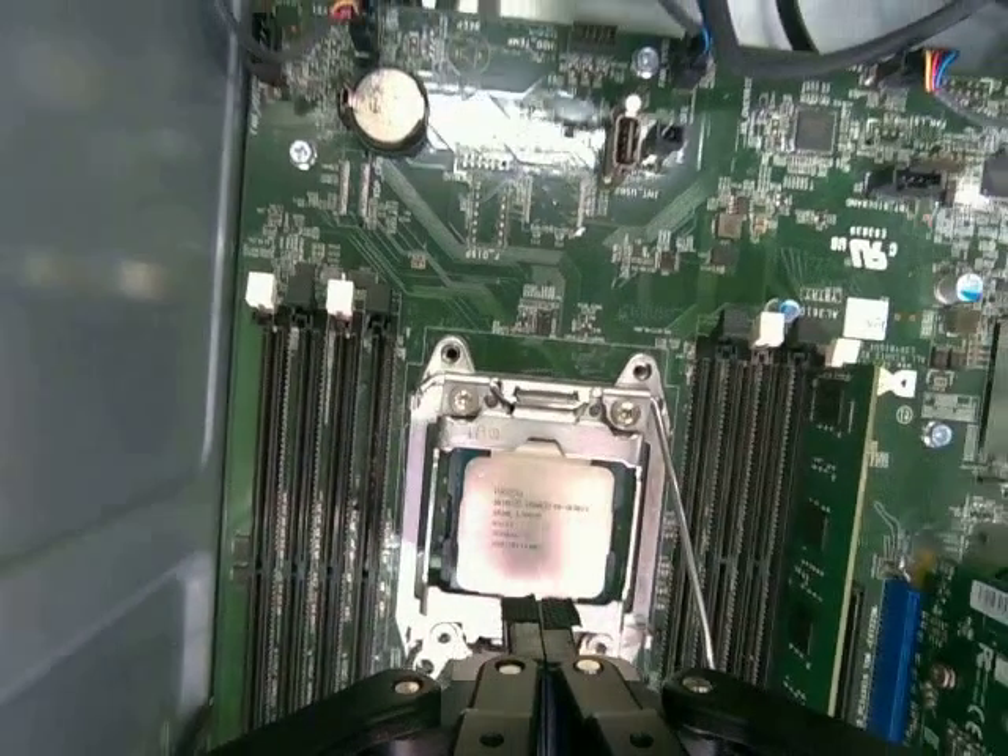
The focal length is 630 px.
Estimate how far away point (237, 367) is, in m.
0.179
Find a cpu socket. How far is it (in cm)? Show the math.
Pixel: (533, 487)
Edges: (404, 502), (661, 523)
Size in pixels = √((661 − 404)² + (523 − 502)²) = 258 px
Real size ≈ 7.7 cm
Distance = focal length × real size ÷ size in pixels = 630 × 7.7 ÷ 258 = 18.8 cm
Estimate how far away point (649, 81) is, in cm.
18.0
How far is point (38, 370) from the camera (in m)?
0.104
